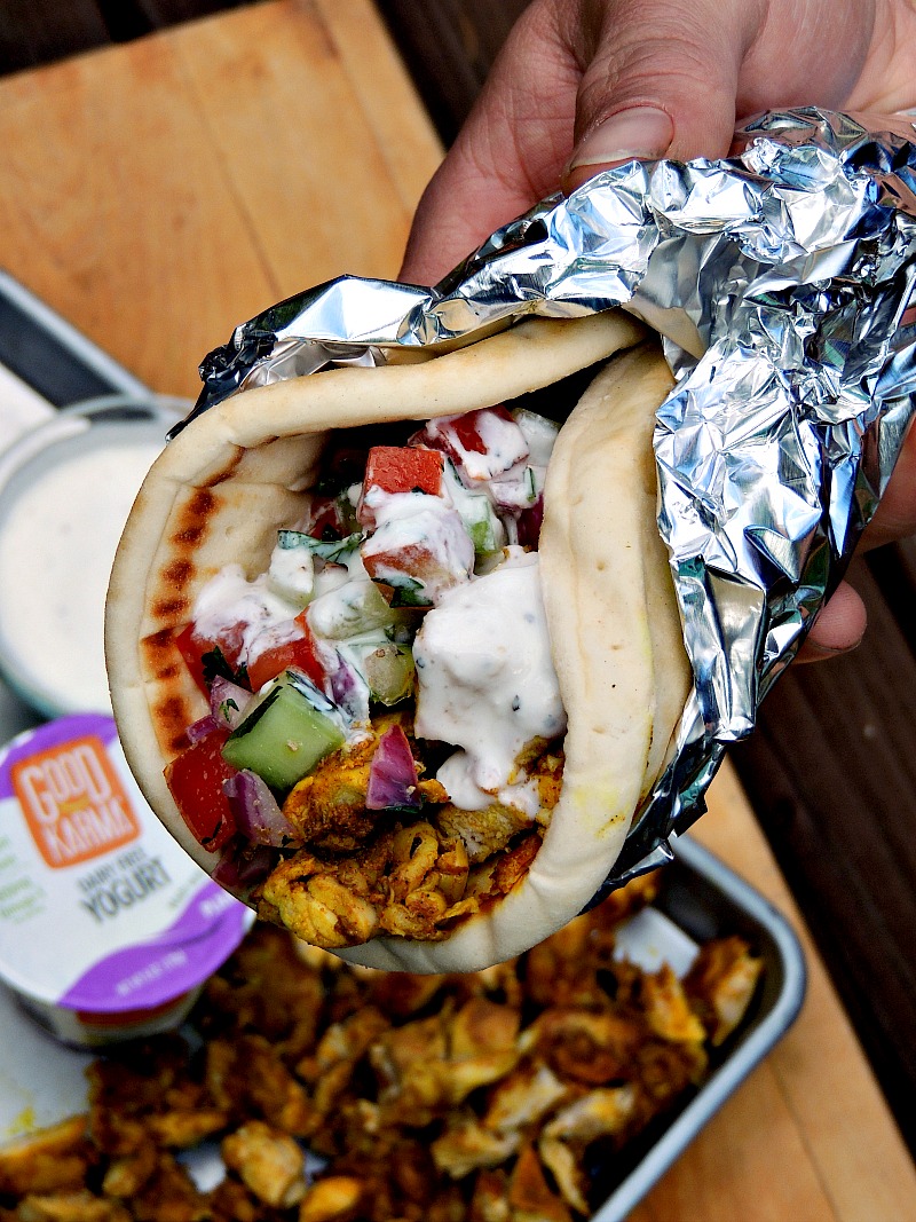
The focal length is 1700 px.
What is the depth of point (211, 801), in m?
0.29
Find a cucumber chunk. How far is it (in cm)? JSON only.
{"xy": [285, 732], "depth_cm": 28.6}
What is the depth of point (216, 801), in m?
0.29
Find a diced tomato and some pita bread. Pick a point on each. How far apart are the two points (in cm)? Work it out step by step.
Diced tomato: pixel (203, 790), depth ~ 29.5 cm
Pita bread: pixel (575, 562), depth ~ 28.1 cm
Gap across the image ~ 7.5 cm
Depth gap = 29.5 - 28.1 = 1.4 cm
Total distance = sqrt(gap across the image**2 + depth gap**2) = sqrt(7.5**2 + 1.4**2) = 7.6 cm
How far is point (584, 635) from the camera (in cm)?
27.7
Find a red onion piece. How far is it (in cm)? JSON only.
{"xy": [392, 773], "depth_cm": 28.5}
